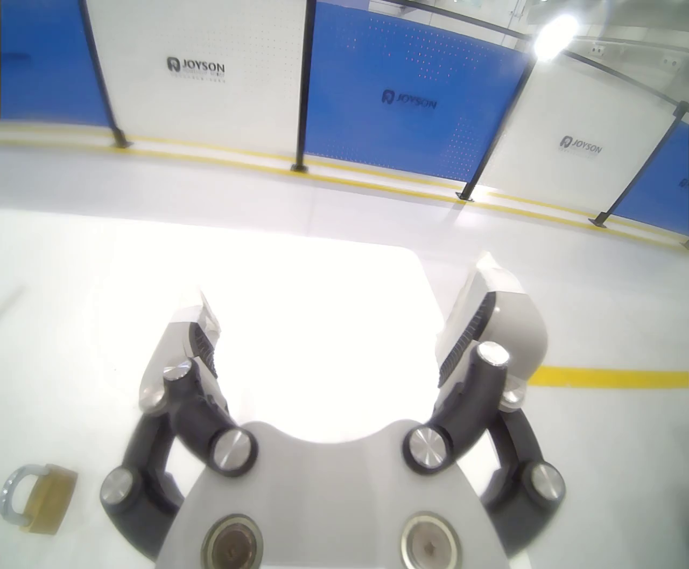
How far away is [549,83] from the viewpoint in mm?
1619

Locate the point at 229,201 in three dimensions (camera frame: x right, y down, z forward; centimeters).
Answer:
(-71.8, -45.9, 164.5)

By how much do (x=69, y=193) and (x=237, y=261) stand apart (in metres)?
1.91

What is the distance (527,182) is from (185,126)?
2.78 meters

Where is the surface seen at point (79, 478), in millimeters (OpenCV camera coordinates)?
(-217, 171, 189)

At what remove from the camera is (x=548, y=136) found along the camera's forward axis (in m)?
1.85

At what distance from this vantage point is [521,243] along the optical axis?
1.85 m

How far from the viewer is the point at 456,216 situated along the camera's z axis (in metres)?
1.98

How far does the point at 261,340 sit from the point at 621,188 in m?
3.22

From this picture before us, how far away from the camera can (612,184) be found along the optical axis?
2067mm

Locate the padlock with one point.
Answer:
[44,507]

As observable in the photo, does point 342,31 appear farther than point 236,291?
Yes

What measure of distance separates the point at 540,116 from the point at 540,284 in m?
1.24

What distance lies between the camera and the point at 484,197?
2269 millimetres

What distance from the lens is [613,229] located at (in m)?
2.31

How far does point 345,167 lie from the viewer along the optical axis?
2076 mm

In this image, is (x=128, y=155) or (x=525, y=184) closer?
(x=128, y=155)

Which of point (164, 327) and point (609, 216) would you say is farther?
point (609, 216)
